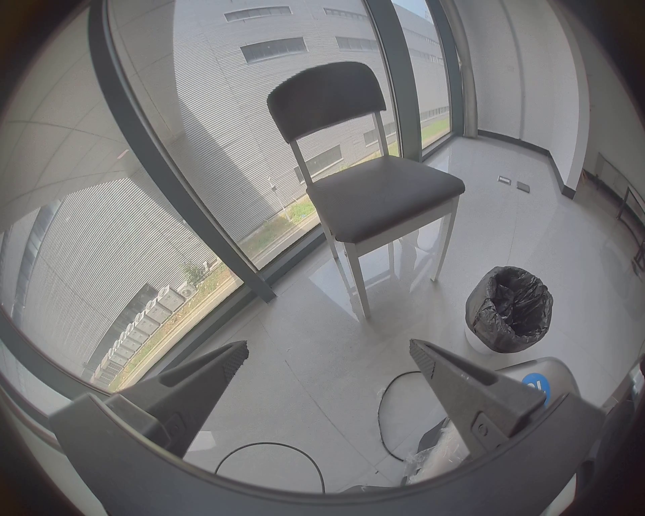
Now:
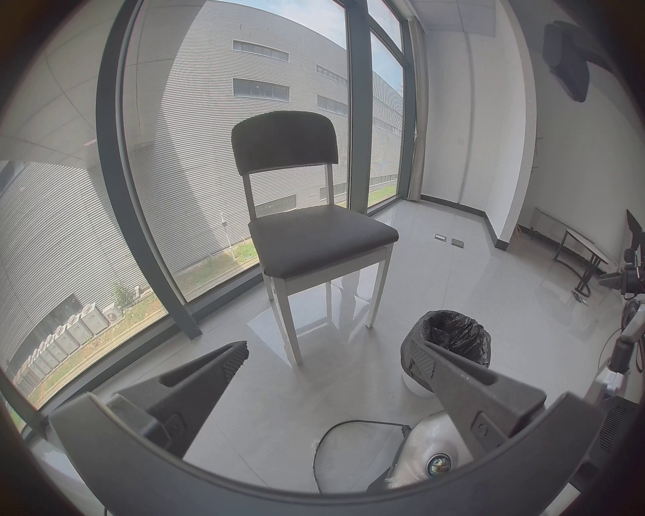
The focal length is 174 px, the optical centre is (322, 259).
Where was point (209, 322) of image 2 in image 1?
[281, 285]
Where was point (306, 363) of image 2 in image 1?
[374, 316]
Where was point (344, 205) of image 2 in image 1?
[394, 150]
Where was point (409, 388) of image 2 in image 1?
[470, 343]
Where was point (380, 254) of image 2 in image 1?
[446, 207]
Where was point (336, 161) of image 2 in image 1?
[384, 108]
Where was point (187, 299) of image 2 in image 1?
[258, 267]
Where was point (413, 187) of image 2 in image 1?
[468, 122]
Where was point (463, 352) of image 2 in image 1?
[524, 313]
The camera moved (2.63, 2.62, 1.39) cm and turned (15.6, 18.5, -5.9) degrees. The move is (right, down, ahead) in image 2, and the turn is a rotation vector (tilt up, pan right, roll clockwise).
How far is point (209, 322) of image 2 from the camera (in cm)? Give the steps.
In image 1: (281, 285)
Lens distortion: too large to triangulate
Depth by eye ≈ 71.0 cm
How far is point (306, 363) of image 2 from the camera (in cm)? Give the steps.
In image 1: (374, 316)
Lens distortion: too large to triangulate
Depth by eye ≈ 58.1 cm
